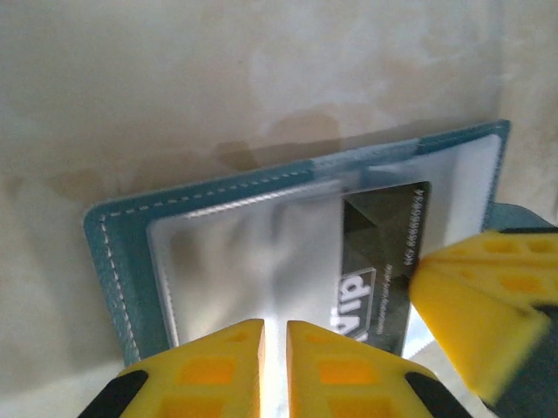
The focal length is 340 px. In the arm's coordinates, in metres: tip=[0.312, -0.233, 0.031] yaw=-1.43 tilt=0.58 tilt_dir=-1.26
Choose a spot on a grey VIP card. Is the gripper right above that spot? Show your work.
Grey VIP card: at (384, 218)
Going straight down, the gripper lands at: (261, 321)
Offset right in the image ≈ 0.041 m
Offset up in the image ≈ 0.026 m
Image right, in the arm's axes = (cos(yaw), sin(yaw)) = (cos(-1.43), sin(-1.43)) = (0.140, -0.990)
Image up, in the arm's axes = (-sin(yaw), cos(yaw)) = (0.990, 0.140)
Move = offset right · image right + offset up · image up = 0.041 · (0.140, -0.990) + 0.026 · (0.990, 0.140) = (0.031, -0.037) m
Goal = tip + move = (0.312, -0.233) + (0.031, -0.037) = (0.343, -0.270) m
Distance to move = √(0.031² + (-0.037)²) = 0.048 m
Lined up (within 0.02 m)? 0.048 ≥ 0.02, so no
